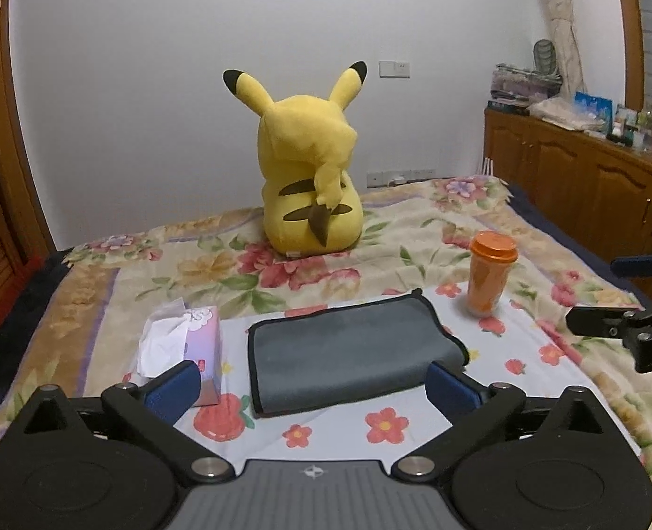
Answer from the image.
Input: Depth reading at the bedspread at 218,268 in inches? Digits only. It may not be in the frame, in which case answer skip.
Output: 30.9
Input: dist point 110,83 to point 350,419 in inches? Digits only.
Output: 68.3
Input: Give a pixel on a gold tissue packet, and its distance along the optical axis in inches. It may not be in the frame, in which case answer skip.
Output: skip
